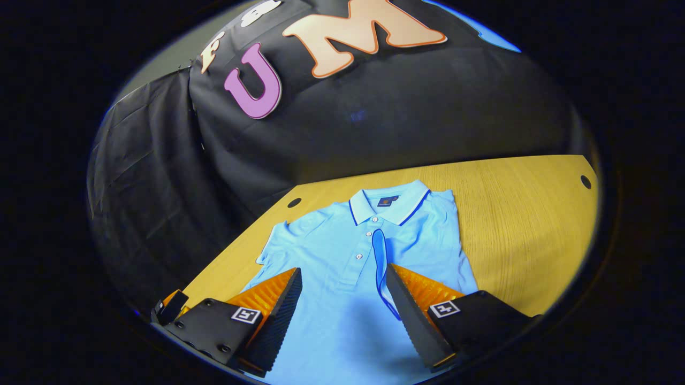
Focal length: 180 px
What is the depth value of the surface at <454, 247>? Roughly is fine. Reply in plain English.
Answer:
Approximately 17 centimeters.
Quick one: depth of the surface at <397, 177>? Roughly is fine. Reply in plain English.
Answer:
Estimated at 42 centimeters.
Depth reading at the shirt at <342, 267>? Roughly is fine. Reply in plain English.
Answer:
Around 24 centimeters.
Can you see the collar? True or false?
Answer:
True
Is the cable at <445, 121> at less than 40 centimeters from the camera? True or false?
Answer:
This photo doesn't show any cable.
